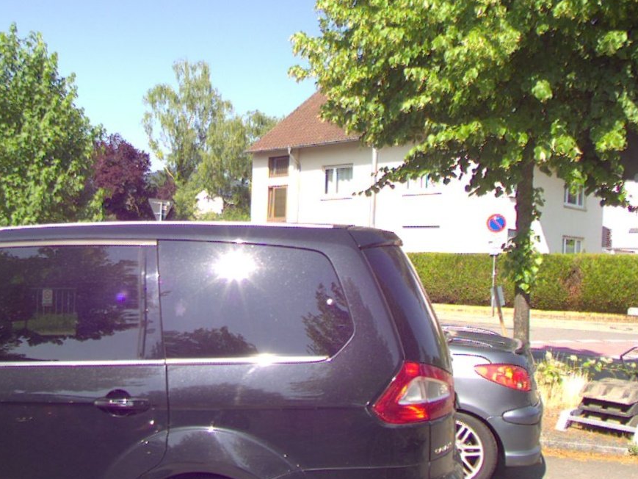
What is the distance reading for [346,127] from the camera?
893cm

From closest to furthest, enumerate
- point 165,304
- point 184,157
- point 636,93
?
1. point 165,304
2. point 636,93
3. point 184,157

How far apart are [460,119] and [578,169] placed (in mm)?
1203

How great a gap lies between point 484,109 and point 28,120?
33.8 feet

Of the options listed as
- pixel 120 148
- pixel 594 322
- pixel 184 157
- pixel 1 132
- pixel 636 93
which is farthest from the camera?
pixel 184 157

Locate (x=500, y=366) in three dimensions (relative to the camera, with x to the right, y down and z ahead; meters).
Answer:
(1.20, 0.85, 5.31)

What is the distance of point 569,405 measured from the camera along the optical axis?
7.90 m

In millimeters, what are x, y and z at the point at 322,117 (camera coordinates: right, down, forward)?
(3, -1448, 9247)

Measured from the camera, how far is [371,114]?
8549 mm

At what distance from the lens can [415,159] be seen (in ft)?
29.5

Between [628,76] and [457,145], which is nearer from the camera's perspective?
[628,76]

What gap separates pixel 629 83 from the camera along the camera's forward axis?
770 cm

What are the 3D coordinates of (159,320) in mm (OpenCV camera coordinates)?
(-659, 321, 2945)

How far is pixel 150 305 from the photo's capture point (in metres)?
3.00

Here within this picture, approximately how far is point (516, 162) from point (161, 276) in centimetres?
564

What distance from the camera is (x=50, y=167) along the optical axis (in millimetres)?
15100

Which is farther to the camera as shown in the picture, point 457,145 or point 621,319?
point 621,319

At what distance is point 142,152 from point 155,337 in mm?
46337

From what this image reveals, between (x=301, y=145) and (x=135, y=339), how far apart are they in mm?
32683

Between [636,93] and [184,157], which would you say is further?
[184,157]

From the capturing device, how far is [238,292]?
2916 millimetres

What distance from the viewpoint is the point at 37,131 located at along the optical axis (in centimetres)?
1512

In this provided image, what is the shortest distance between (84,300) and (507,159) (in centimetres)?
530
